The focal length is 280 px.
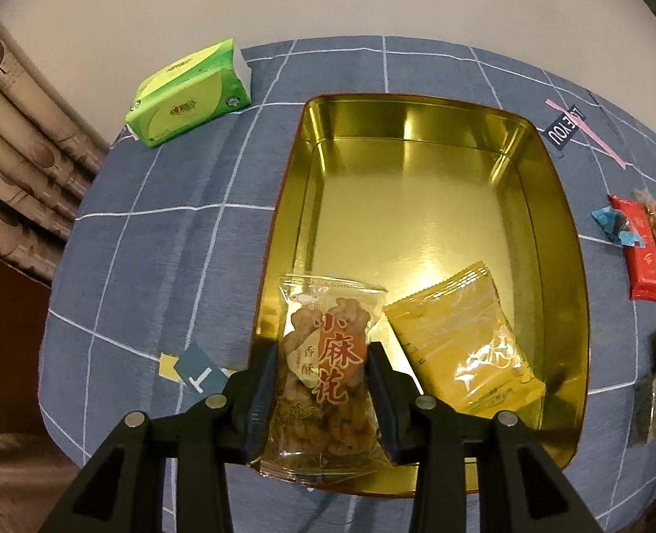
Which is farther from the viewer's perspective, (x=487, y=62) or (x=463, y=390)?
(x=487, y=62)

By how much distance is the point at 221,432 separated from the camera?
64 mm

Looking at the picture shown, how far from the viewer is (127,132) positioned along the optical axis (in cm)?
29.3

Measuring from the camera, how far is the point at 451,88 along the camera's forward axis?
0.762ft

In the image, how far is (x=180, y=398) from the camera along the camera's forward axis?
158 millimetres

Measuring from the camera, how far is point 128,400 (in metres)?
0.16

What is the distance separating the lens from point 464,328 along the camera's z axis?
143 millimetres

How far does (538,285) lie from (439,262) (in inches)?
3.07

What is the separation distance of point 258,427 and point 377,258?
0.429 ft

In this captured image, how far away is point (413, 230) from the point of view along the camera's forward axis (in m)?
0.18

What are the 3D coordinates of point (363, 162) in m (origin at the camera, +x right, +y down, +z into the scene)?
(0.028, -0.081, 0.206)

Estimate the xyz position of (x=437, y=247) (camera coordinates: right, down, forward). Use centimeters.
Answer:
(7.3, -1.3, 17.6)

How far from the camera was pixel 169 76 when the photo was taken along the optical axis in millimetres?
212

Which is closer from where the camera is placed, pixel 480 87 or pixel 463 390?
pixel 463 390

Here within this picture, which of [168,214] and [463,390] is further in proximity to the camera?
[168,214]

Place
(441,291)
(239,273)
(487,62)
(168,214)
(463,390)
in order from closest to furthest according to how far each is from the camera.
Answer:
(463,390) → (441,291) → (239,273) → (168,214) → (487,62)

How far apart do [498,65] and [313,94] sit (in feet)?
0.84

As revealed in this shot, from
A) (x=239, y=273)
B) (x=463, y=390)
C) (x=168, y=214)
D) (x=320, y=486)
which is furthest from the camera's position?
(x=168, y=214)

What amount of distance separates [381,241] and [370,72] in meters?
0.21

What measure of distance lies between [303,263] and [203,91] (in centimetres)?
20.7

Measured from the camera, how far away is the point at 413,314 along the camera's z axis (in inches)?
6.25

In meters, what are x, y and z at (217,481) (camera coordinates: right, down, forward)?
(-0.024, 0.047, 0.044)

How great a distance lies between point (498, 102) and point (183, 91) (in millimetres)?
326
